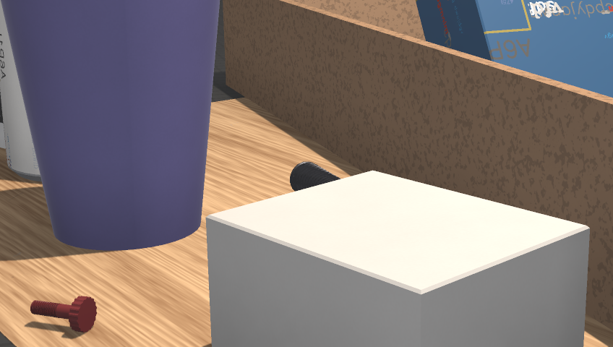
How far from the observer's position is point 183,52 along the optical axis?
42.1 cm

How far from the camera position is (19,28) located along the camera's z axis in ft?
1.367

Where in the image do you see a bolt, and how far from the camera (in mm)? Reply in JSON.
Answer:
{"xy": [74, 313], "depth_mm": 354}

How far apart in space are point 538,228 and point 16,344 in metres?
0.173

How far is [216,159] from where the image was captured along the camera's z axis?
1.898 ft

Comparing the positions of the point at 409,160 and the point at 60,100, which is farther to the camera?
the point at 409,160

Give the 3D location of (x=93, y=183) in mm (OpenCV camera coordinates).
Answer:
(-85, 4, 428)

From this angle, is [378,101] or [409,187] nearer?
[409,187]

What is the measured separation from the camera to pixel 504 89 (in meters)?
0.402

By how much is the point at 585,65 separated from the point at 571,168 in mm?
160

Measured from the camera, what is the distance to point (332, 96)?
0.579m

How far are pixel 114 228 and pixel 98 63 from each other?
70mm

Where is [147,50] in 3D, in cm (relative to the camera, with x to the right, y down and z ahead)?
(-6.1, -4.7, 41.0)

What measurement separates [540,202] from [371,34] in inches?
6.38

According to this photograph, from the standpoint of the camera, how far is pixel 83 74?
16.14 inches

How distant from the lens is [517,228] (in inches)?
12.30

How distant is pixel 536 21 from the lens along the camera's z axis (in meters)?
0.512

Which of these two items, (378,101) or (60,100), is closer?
(60,100)
